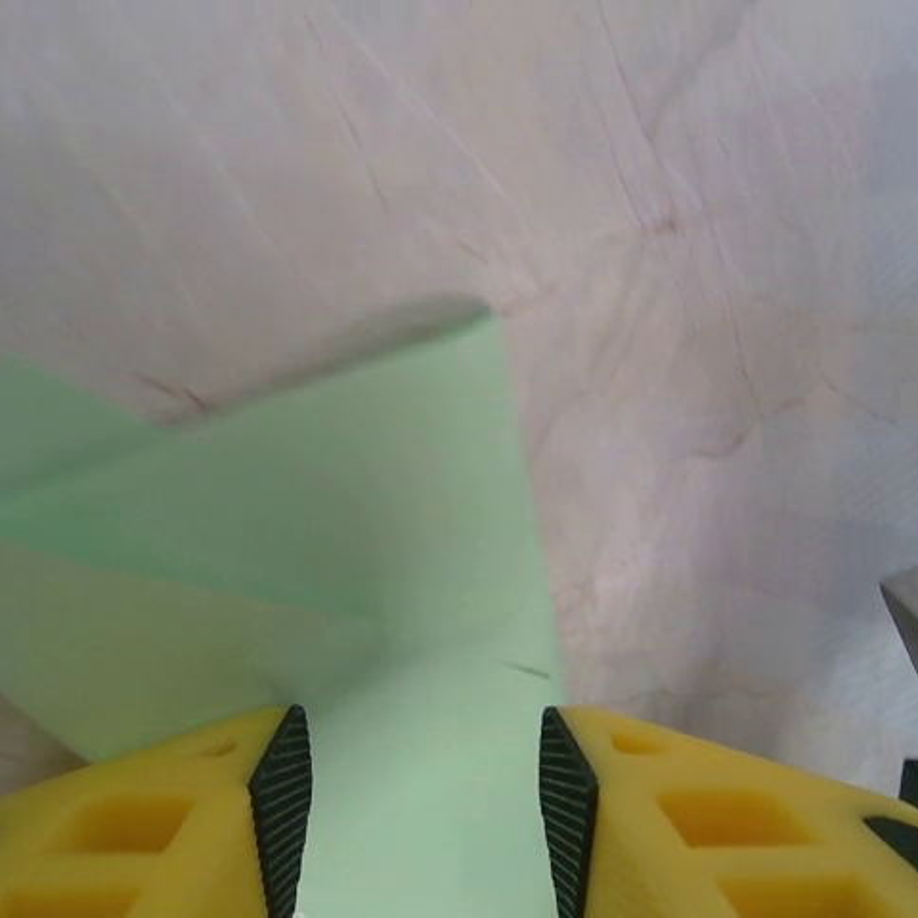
the thin pale green paper sheet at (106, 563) lateral offset from jaws: Left 3.3 cm
up-down alignment to the thin pale green paper sheet, tool frame: Up 2.9 cm
the thin pale green paper sheet depth (from camera): 7.7 cm
